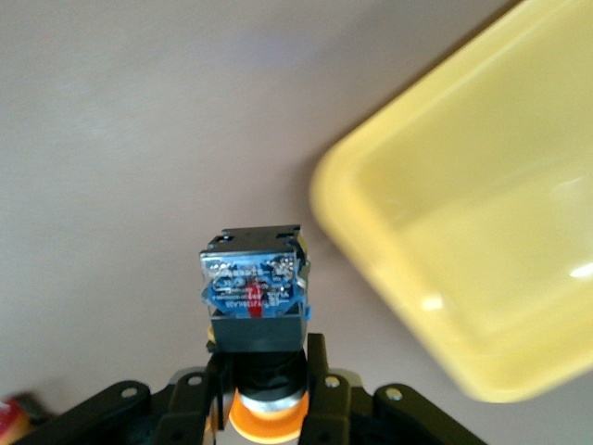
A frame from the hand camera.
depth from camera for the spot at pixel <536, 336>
294 millimeters
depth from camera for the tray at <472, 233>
251 millimeters
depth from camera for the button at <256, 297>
120 millimeters
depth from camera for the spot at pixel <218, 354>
135 millimeters
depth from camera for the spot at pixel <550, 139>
225 millimeters
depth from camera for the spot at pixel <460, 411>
337 millimeters
